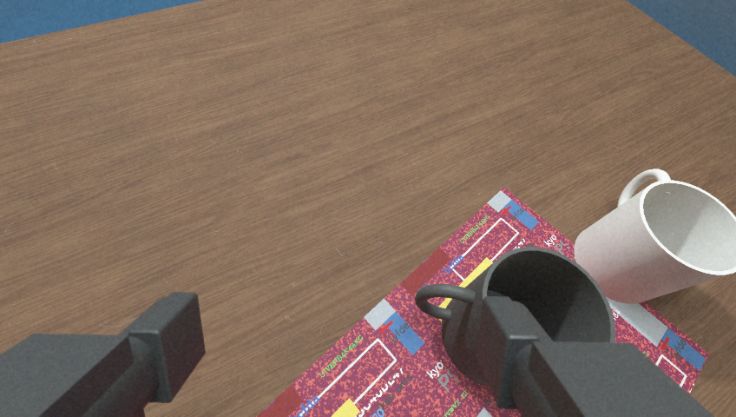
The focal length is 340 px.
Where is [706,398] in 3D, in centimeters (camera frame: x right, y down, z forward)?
(30.7, 17.2, 31.1)

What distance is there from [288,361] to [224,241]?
0.136 metres

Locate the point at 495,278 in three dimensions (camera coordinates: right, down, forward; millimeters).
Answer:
(115, 63, 309)

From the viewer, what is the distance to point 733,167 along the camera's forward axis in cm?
45.1

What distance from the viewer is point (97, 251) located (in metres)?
0.335

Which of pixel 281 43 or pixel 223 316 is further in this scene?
pixel 281 43

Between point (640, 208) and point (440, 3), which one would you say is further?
point (440, 3)

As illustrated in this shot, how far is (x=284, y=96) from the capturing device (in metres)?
0.453

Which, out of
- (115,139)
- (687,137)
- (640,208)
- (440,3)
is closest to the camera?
(640,208)

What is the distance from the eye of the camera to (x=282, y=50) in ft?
1.629

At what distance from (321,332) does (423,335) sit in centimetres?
9.4

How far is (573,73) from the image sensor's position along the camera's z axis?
0.520 meters

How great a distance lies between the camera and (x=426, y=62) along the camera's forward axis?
507mm

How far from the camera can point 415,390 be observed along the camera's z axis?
0.972ft

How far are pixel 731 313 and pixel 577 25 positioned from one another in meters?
0.478

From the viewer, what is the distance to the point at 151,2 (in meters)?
1.664

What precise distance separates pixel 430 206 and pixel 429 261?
66 millimetres
